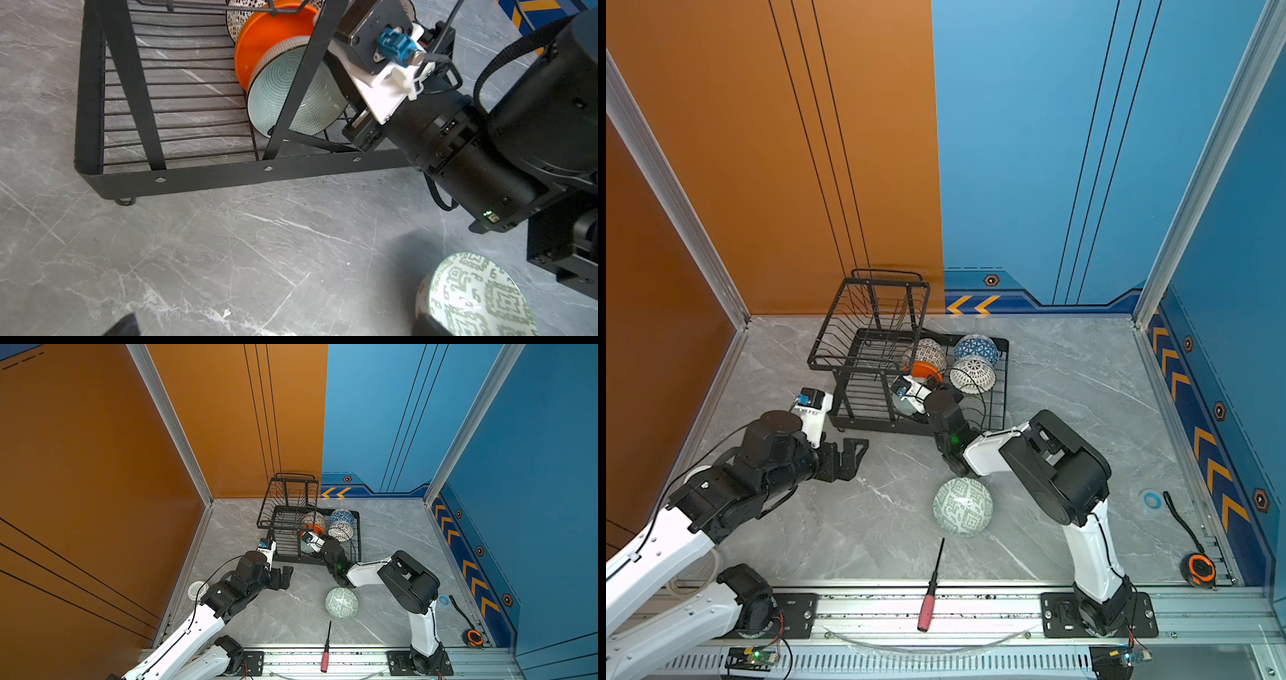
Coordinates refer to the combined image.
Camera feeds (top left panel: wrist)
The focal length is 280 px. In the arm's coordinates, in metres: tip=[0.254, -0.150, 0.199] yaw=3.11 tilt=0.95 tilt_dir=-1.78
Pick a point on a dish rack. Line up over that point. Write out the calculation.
Dish rack: pixel (234, 175)
Going straight down, the gripper lands at: (225, 324)
Error right in the image: about -0.006 m, ignoring height (the point only appears right of the landing spot because of the viewpoint)
Error up in the image: about 0.118 m
Image right, in the arm's axes = (cos(yaw), sin(yaw)) = (cos(3.11), sin(3.11)) = (-1.000, 0.032)
Image up, in the arm's axes = (-sin(yaw), cos(yaw)) = (-0.032, -1.000)
Move = error right * image right + error up * image up = -0.006 * (-1.000, 0.032) + 0.118 * (-0.032, -1.000) = (0.002, -0.118) m
Goal = tip + move = (0.254, -0.150) + (0.002, -0.118) = (0.256, -0.268) m
Distance to move = sqrt(0.002^2 + (-0.118)^2) = 0.118 m
Lined up to begin with (within 0.02 m)? 0.118 >= 0.02, so no
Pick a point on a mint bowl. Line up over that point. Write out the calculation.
Mint bowl: pixel (268, 90)
Going straight down, the gripper lands at: (225, 324)
Error right in the image: about 0.017 m
Error up in the image: about 0.185 m
Image right, in the arm's axes = (cos(yaw), sin(yaw)) = (cos(3.11), sin(3.11)) = (-1.000, 0.032)
Image up, in the arm's axes = (-sin(yaw), cos(yaw)) = (-0.032, -1.000)
Move = error right * image right + error up * image up = 0.017 * (-1.000, 0.032) + 0.185 * (-0.032, -1.000) = (-0.023, -0.184) m
Goal = tip + move = (0.254, -0.150) + (-0.023, -0.184) = (0.231, -0.334) m
Distance to move = sqrt((-0.023)^2 + (-0.184)^2) = 0.185 m
Lined up to begin with (within 0.02 m)? 0.185 >= 0.02, so no
